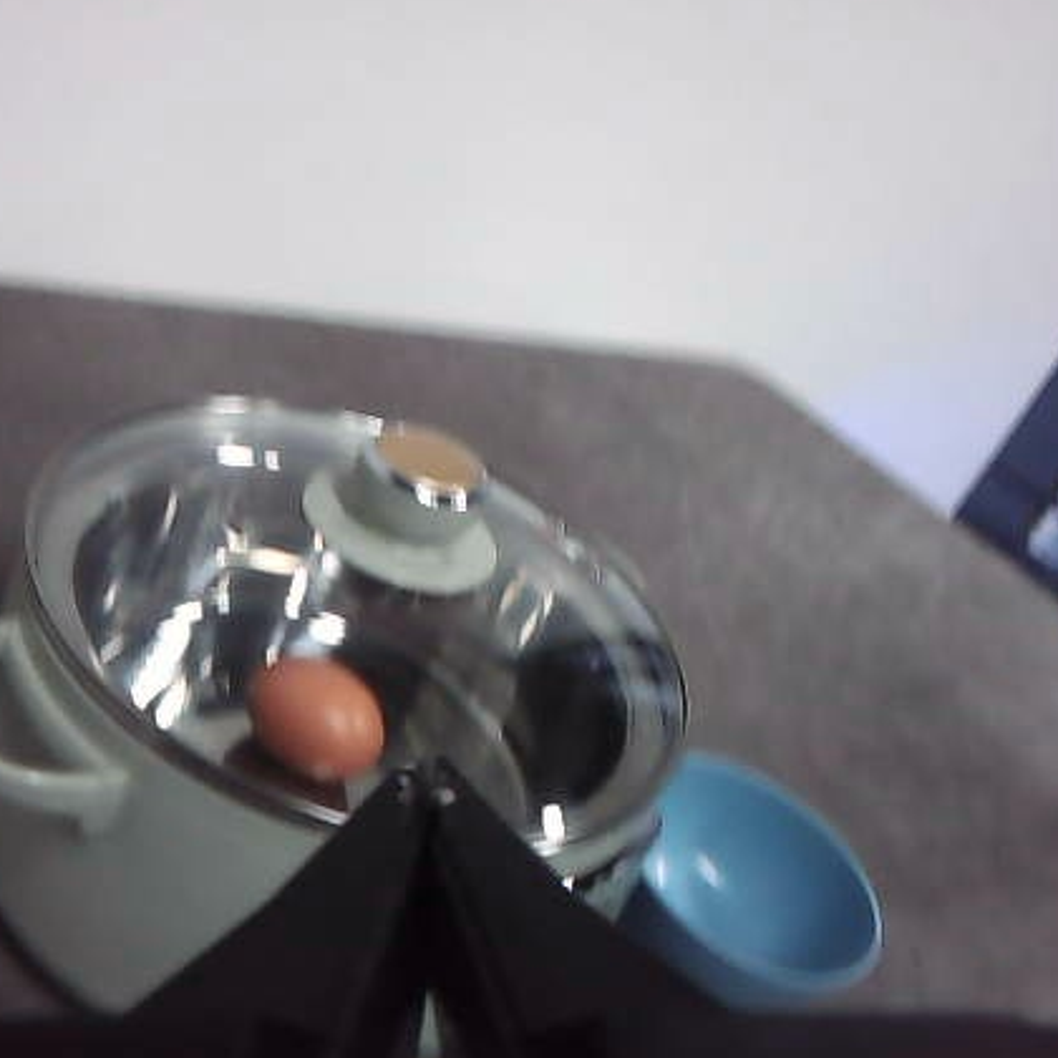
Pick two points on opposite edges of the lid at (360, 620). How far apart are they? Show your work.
Physical size ≈ 24.1 cm
Edges: (30, 575), (676, 664)
Size in pixels = sqrt((676 - 30)^2 + (664 - 575)^2) = 652 px
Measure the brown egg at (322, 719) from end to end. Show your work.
Physical size ≈ 4.9 cm
Edges: (253, 719), (381, 719)
Size in pixels = 381 - 253 = 128 px
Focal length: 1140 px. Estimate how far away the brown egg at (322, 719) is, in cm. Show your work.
Depth = focal length * physical size / size in pixels = 1140 * 4.9 / 128 = 43.6 cm
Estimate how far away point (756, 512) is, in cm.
91.5
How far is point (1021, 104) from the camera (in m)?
1.181
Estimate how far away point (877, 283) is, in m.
1.272
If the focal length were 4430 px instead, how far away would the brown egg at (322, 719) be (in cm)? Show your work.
Depth = focal length * physical size / size in pixels = 4430 * 4.9 / 128 = 169.6 cm
